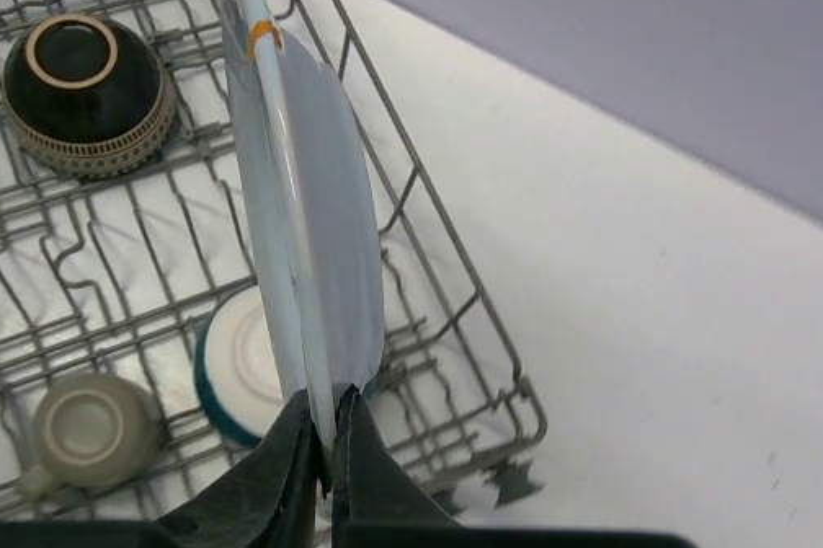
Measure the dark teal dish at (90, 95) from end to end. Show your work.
Actual span ≈ 10.1 cm
Edge pixels: (30, 152), (141, 41)
Span in the image = √((141 - 30)² + (152 - 41)²) = 157 px
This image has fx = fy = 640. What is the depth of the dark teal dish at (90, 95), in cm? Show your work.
Depth = focal length · actual span / span in the image = 640 · 10.1 / 157 = 41.2 cm
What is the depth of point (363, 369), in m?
0.16
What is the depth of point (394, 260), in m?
0.45
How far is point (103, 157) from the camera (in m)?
0.41
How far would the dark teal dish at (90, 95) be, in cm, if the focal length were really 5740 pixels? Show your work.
Depth = focal length · actual span / span in the image = 5740 · 10.1 / 157 = 369.3 cm
